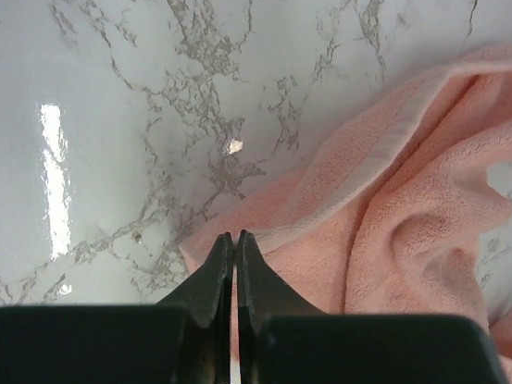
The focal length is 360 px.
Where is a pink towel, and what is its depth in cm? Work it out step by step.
Pixel: (370, 229)
Opposite edges: (206, 224), (500, 224)
Size in the image = 500 − 206 = 294 px
Real size ≈ 17.1 cm
Depth = focal length × real size ÷ size in the image = 360 × 17.1 ÷ 294 = 20.9 cm
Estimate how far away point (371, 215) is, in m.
0.23
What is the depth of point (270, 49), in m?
0.20
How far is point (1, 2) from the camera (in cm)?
16.0
